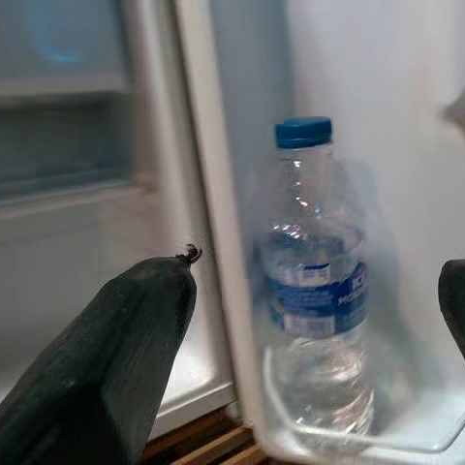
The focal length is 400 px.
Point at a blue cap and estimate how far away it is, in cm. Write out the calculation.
Location: (297, 133)
Opposite edges: (275, 135), (331, 130)
Apparent size = sqrt((331 - 275)^2 + (135 - 130)^2) = 56 px
Real size ≈ 2.8 cm
Depth = focal length * real size / apparent size = 400 * 2.8 / 56 = 20.0 cm
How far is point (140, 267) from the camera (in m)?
0.083
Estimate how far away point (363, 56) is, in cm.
21.5
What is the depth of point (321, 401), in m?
0.253
